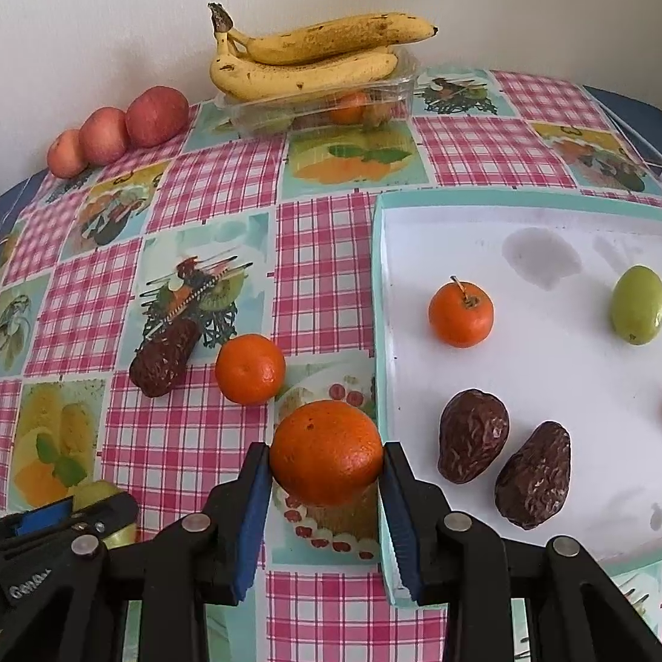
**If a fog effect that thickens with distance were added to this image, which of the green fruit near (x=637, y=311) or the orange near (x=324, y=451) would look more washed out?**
The green fruit

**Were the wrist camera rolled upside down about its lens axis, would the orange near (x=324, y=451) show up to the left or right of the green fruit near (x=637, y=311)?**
Right

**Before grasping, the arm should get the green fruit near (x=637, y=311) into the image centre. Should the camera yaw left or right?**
Right

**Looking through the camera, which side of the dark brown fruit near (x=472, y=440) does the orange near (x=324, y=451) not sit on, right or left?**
Right

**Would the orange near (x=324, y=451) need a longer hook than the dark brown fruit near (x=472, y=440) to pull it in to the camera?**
No

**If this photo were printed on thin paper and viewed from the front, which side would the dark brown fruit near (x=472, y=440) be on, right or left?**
Right

